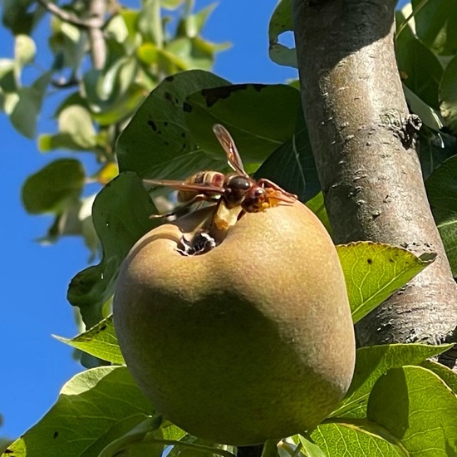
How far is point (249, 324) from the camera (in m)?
0.473
